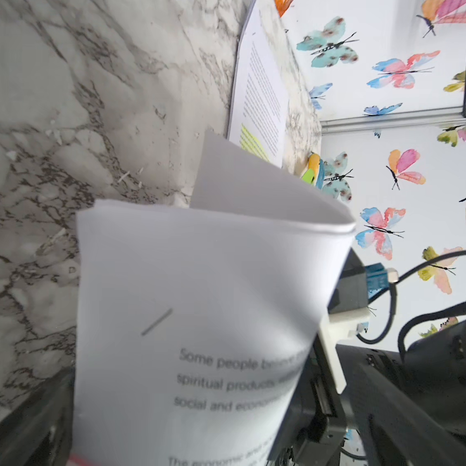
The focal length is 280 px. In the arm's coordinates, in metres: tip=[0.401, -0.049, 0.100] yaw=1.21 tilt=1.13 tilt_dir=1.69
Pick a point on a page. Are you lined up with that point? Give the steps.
Page: pixel (258, 108)
Spot straight below the gripper: (57, 331)
Offset right in the picture ~ 0.266 m
Offset up in the picture ~ 0.177 m
Picture right, in the arm's axes = (cos(yaw), sin(yaw)) = (cos(1.21), sin(1.21)) = (0.353, 0.936)
Picture up, in the arm's axes = (-sin(yaw), cos(yaw)) = (-0.936, 0.353)
Move = offset right * picture right + offset up * picture up = 0.266 * (0.353, 0.936) + 0.177 * (-0.936, 0.353) = (-0.072, 0.311) m
Target = tip + move = (0.401, -0.049) + (-0.072, 0.311) = (0.329, 0.262) m
Length of the move = sqrt((-0.072)**2 + 0.311**2) = 0.319 m
Lined up (within 0.02 m)? 0.319 >= 0.02, so no
